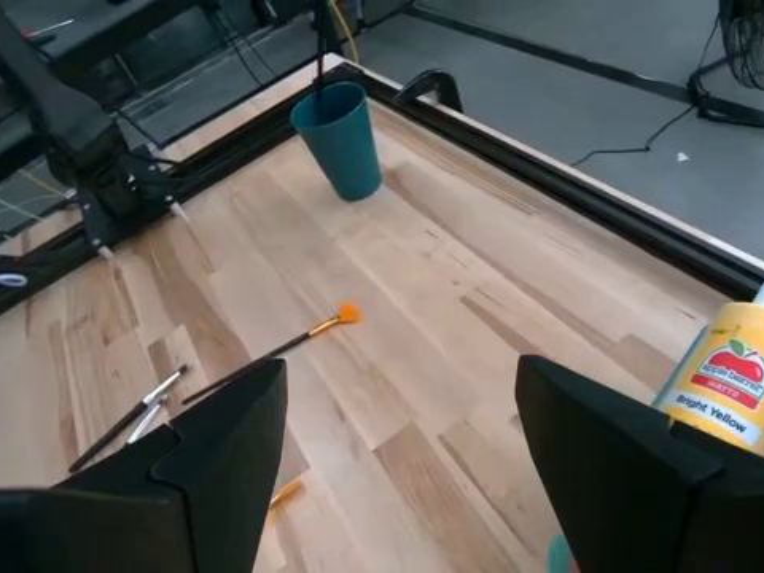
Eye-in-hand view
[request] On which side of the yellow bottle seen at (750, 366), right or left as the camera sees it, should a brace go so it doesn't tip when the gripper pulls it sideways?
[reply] Left
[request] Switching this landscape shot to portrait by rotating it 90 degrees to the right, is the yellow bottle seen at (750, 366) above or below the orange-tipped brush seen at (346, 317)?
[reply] Below
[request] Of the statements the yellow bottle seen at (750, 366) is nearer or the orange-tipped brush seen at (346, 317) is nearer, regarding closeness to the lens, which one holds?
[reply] The yellow bottle is nearer
